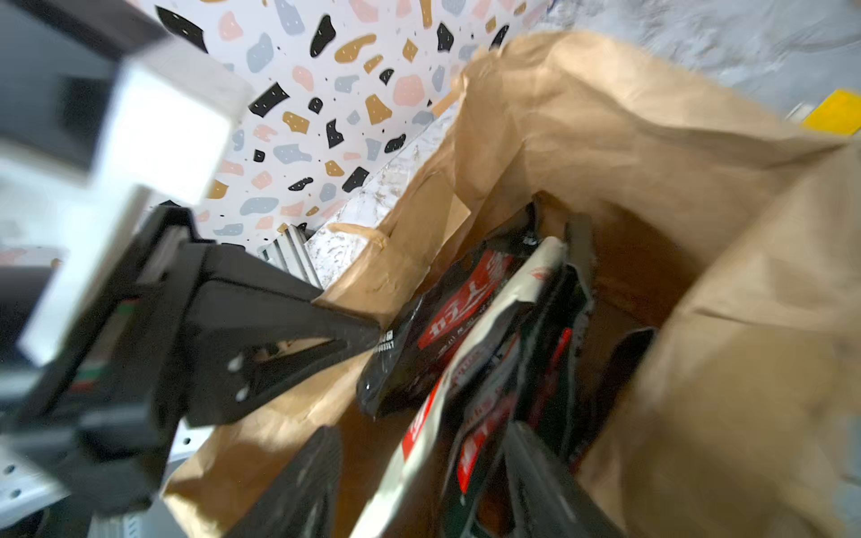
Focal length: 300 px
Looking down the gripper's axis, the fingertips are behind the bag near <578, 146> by 0.101m.
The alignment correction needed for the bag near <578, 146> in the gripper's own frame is 0.077m right and 0.071m up.
